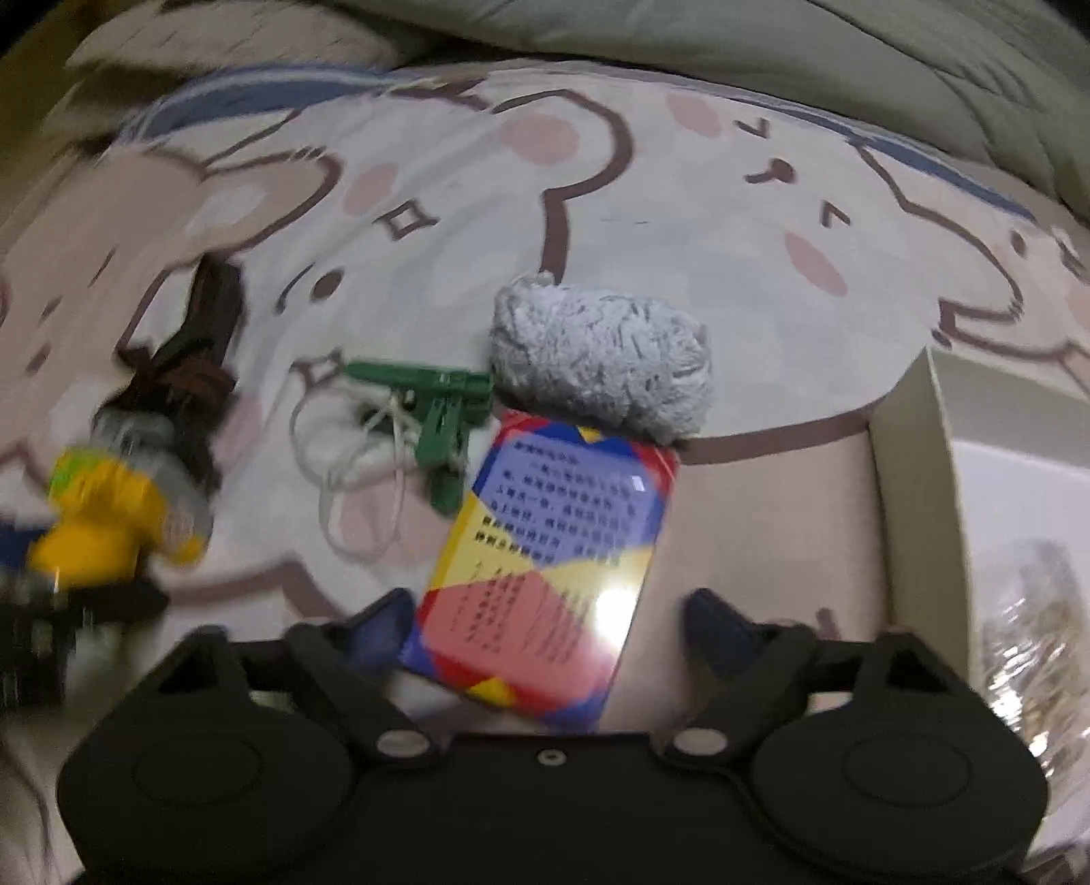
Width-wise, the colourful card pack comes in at 5.7 centimeters.
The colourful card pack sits 14.0 centimeters from the camera.
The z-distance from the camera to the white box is 14.3 centimeters.
